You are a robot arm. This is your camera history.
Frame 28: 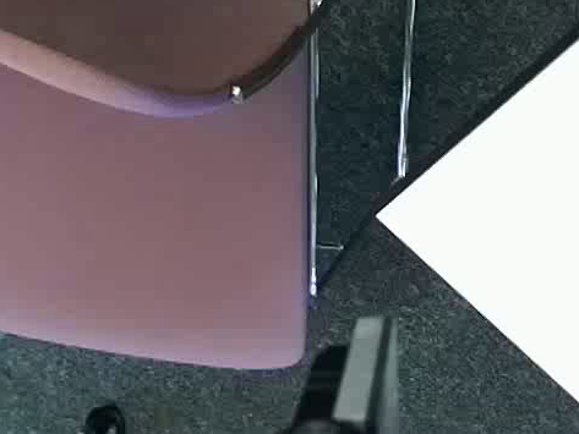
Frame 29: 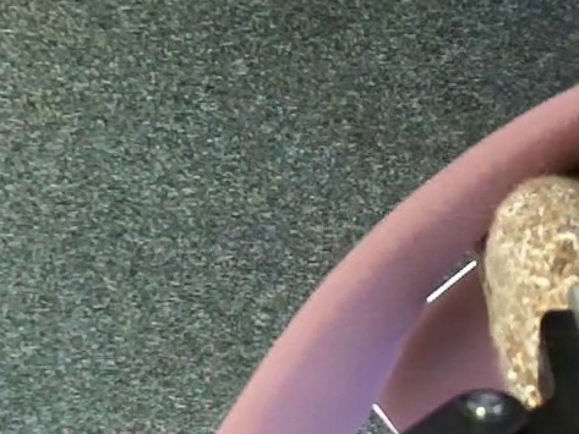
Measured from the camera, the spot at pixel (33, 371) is 1381 millimeters away.
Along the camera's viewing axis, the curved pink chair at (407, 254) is 416 millimeters out.
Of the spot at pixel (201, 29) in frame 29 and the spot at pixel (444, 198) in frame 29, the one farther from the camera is the spot at pixel (201, 29) in frame 29.
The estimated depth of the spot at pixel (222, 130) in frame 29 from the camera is 1237 millimeters.
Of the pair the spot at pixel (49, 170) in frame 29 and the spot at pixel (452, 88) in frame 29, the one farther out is the spot at pixel (49, 170) in frame 29.
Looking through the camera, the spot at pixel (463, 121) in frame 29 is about 1137 millimeters away.
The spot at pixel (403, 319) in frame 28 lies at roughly 1430 millimeters from the camera.
